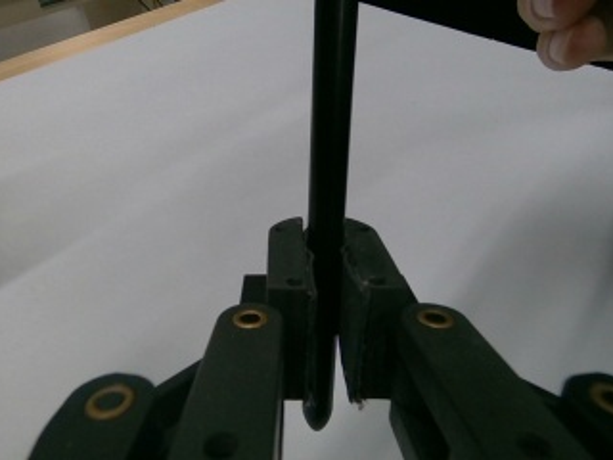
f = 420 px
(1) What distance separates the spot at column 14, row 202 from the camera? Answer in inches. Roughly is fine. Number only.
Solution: 9
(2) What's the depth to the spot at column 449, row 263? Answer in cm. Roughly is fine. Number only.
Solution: 22
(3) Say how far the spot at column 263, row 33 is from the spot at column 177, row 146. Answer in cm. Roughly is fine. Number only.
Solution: 20
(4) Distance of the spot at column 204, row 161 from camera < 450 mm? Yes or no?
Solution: Yes.
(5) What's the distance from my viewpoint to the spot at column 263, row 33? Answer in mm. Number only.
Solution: 411
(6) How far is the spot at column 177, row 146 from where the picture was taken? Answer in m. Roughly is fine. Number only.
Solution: 0.28
